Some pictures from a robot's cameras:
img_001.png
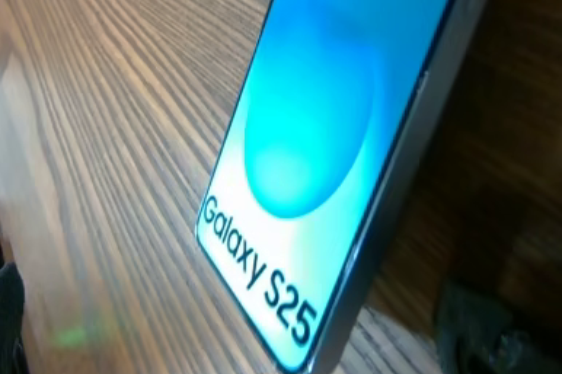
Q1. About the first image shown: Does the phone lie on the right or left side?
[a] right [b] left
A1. a

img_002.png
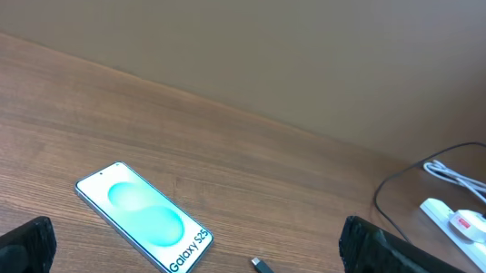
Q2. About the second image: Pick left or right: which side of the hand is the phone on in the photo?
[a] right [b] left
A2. b

